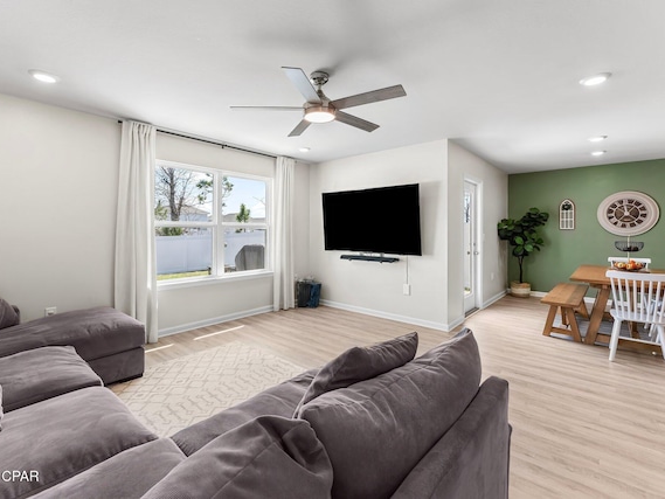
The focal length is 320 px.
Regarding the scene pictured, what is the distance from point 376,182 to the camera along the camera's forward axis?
190 inches

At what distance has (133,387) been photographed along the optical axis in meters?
2.65

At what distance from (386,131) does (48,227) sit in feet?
12.1

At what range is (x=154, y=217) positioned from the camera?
3825 millimetres

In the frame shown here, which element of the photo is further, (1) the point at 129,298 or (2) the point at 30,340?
(1) the point at 129,298

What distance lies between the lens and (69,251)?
128 inches

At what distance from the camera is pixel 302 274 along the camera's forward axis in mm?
5727

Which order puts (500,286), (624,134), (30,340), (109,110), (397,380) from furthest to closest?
(500,286) → (624,134) → (109,110) → (30,340) → (397,380)

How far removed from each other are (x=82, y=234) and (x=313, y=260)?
3.35 metres

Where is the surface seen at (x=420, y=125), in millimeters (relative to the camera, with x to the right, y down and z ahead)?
(973, -1379, 3596)

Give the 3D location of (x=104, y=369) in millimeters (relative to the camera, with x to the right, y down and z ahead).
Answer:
(-1860, 982, 2596)

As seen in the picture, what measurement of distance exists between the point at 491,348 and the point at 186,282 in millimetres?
3758

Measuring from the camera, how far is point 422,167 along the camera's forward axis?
14.2 ft

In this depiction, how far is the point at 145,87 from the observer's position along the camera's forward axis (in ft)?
8.72

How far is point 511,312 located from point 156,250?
17.2 feet

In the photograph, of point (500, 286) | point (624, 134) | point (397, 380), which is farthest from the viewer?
point (500, 286)

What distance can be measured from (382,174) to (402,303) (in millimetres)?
1901

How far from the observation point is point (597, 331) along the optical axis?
3731 millimetres

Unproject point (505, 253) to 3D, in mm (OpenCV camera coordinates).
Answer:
(3560, 74, 6678)

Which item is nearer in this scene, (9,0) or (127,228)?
(9,0)

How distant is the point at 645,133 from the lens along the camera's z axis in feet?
12.9

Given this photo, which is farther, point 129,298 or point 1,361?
point 129,298

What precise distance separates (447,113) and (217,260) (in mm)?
3420
